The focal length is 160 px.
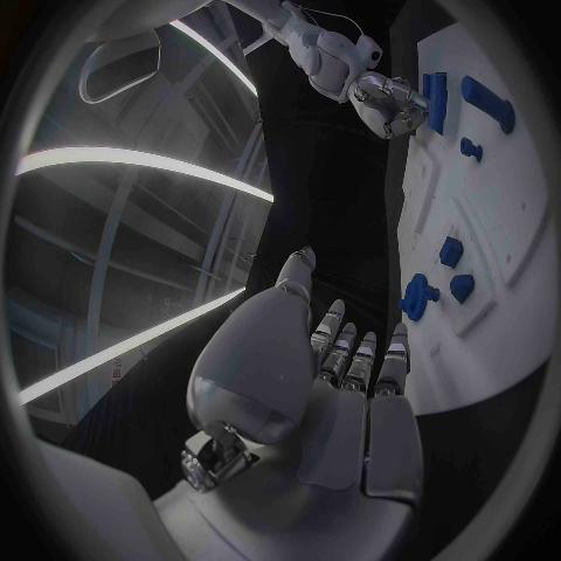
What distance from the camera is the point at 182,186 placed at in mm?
1990

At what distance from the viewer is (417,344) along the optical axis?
0.542 feet

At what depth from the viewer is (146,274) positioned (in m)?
1.910

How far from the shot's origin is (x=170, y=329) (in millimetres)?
1667

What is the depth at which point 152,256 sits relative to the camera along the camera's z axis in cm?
192.6

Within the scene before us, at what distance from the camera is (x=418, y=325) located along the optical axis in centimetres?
17.4

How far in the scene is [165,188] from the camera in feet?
5.840

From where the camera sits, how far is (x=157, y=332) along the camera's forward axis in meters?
1.496

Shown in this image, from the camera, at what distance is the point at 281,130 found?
1.332m
